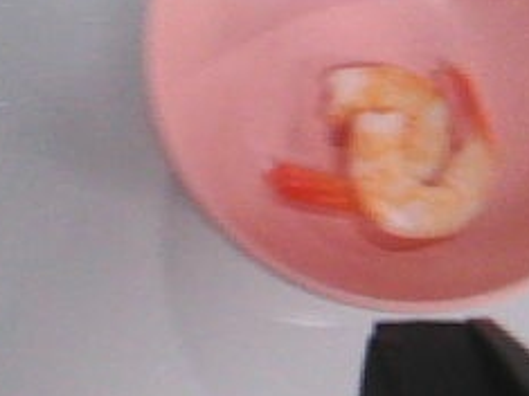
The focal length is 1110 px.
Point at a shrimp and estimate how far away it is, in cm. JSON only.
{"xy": [419, 133], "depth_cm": 31.6}
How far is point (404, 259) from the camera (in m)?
0.30
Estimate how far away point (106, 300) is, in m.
0.32
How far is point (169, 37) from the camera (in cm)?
28.3
